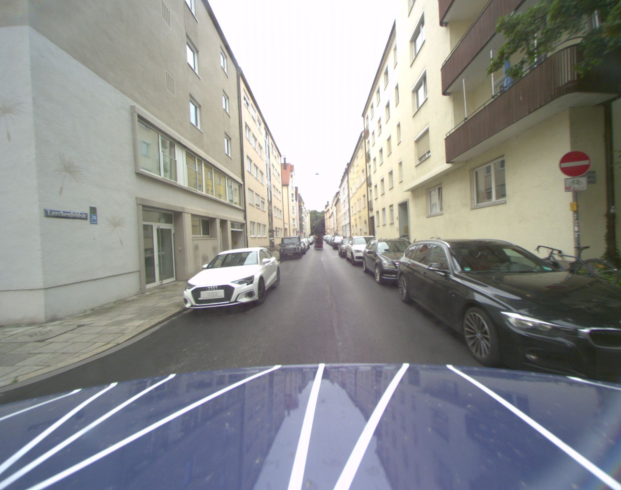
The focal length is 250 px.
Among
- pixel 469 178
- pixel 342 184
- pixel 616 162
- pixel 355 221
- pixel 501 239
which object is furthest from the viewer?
pixel 342 184

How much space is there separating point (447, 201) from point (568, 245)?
227 inches

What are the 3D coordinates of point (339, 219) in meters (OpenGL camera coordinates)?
(9.24, 8.04, -78.34)

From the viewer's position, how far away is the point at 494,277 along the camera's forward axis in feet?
14.6

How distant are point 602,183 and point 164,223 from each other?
1369 cm

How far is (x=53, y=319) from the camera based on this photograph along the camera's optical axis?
5.64 meters

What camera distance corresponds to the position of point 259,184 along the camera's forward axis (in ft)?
79.4

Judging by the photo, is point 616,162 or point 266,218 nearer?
point 616,162

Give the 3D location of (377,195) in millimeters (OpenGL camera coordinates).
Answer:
(6969, 5199, -25428)

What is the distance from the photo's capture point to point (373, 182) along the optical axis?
26.3 m

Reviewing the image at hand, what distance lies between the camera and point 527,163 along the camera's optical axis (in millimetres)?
6663

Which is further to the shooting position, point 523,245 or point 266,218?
point 266,218

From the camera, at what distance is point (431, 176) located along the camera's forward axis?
11549mm

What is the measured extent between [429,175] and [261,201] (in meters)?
16.9

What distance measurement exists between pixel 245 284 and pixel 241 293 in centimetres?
26

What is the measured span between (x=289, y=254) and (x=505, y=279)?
17147 millimetres

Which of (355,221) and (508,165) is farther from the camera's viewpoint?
(355,221)

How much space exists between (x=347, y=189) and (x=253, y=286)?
1783 inches

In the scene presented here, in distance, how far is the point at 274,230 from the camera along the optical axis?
101 ft

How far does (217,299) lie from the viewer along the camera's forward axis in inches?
227

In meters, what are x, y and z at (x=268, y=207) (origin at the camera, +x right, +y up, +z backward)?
(-4.64, 4.20, -27.97)

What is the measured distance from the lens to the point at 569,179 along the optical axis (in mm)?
5236

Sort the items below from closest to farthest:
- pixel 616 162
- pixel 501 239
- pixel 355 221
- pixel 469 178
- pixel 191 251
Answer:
1. pixel 616 162
2. pixel 501 239
3. pixel 469 178
4. pixel 191 251
5. pixel 355 221
